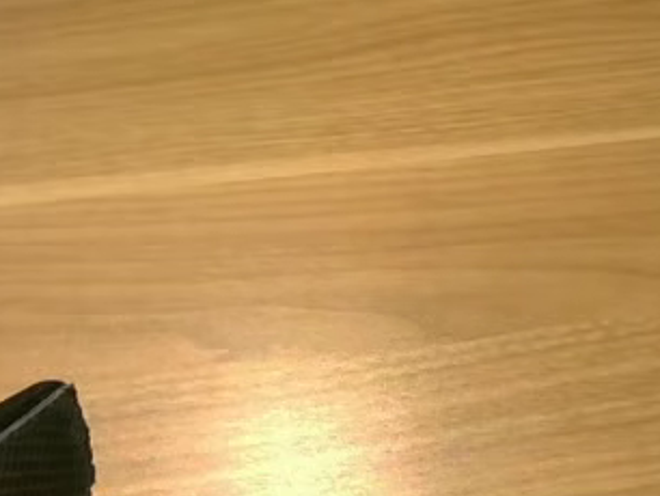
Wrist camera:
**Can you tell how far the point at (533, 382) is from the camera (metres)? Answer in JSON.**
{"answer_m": 0.241}

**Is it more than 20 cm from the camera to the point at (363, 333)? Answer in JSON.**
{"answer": true}

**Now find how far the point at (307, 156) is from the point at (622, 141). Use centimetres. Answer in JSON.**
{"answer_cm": 11.8}

